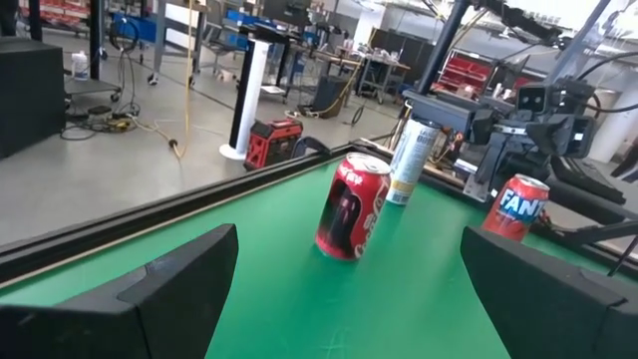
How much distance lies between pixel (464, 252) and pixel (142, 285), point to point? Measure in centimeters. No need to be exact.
Approximately 9 cm
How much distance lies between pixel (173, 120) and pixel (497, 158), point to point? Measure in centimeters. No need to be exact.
Approximately 286 cm
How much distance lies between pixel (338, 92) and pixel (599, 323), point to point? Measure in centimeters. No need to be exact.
Approximately 429 cm
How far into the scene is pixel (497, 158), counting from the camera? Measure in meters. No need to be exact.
Approximately 0.67 m
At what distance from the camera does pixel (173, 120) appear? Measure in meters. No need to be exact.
Approximately 2.91 m
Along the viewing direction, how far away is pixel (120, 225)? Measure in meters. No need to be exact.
Approximately 0.33 m
